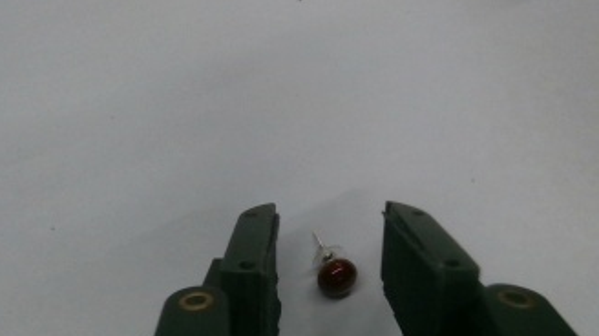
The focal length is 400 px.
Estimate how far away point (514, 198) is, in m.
0.131
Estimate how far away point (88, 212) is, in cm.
12.3
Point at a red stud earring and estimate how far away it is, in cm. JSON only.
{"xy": [338, 273], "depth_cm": 11.0}
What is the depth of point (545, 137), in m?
0.140
